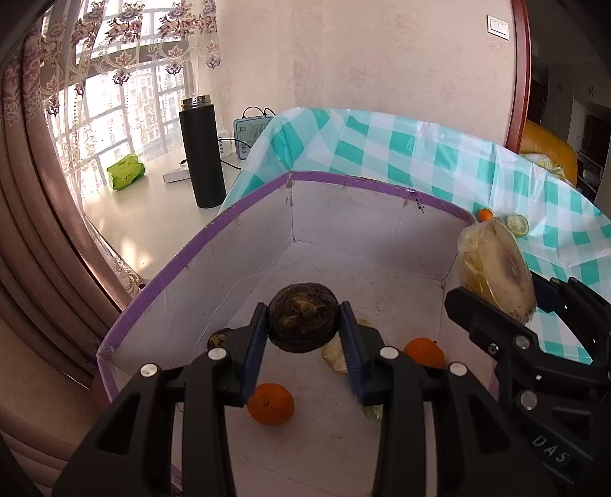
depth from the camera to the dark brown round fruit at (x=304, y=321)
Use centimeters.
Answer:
10.4 cm.
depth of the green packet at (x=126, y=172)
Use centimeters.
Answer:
56.4 cm.
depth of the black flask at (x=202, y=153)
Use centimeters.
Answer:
36.4 cm.
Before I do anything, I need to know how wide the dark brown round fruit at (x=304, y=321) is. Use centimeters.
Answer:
3.3 cm.
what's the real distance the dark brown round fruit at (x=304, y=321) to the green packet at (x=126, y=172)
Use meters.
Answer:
0.786 m.
